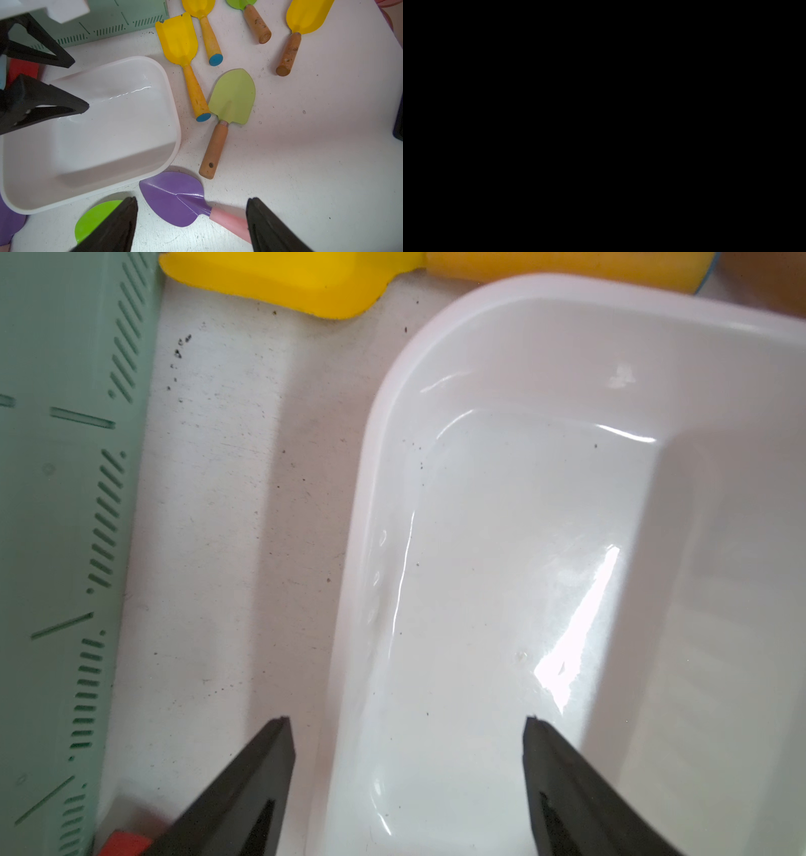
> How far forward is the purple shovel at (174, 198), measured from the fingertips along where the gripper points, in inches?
3.6 inches in the pointing direction.
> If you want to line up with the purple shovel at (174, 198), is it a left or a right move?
Easy: left.
